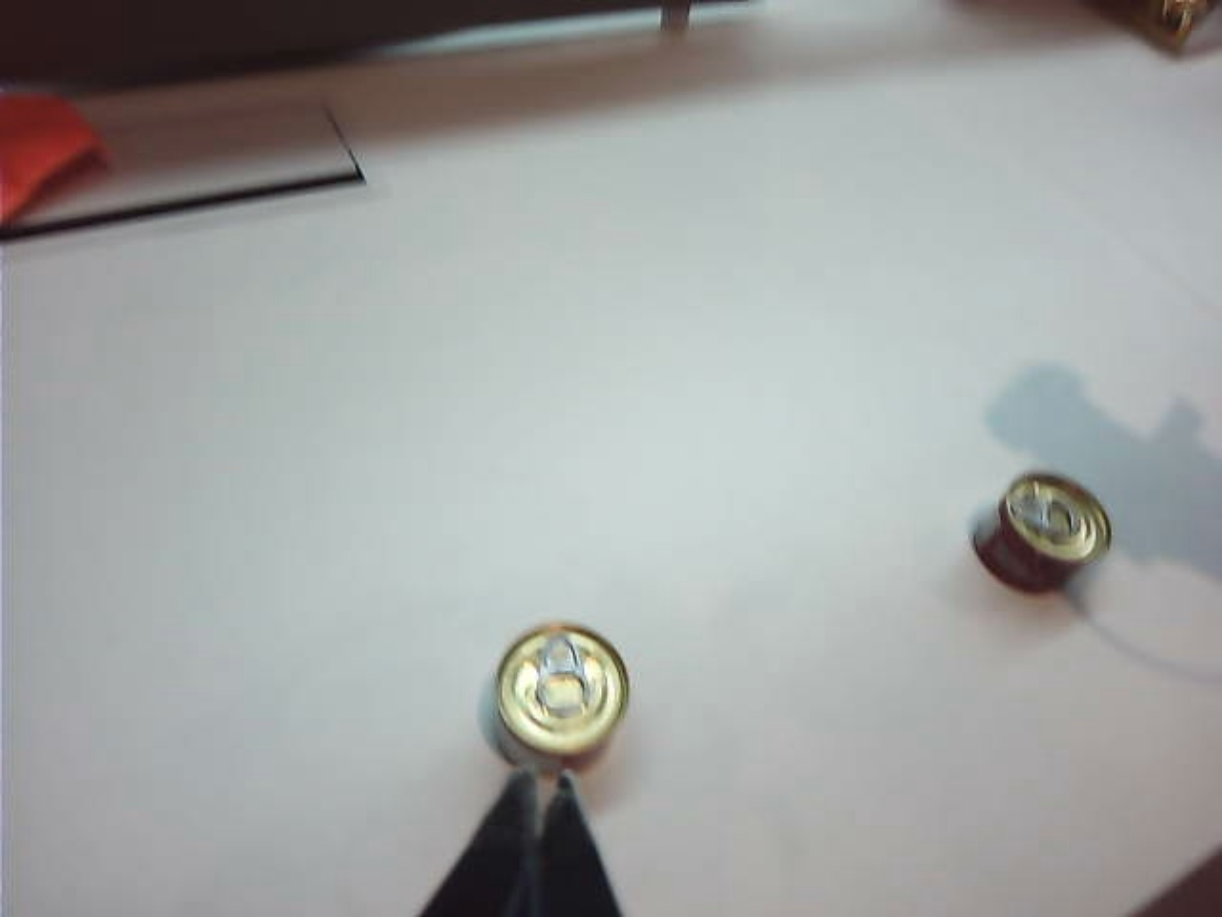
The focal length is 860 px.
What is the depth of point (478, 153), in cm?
61.6
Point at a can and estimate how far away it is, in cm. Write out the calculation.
Pixel: (1051, 526)
Edge pixels: (998, 578), (1085, 490)
Span in the image = sqrt((1085 - 998)^2 + (578 - 490)^2) = 124 px
Physical span: about 6.3 cm
Distance = focal length * physical span / span in the image = 860 * 6.3 / 124 = 43.7 cm
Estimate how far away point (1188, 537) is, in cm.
49.4
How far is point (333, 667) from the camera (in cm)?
37.6
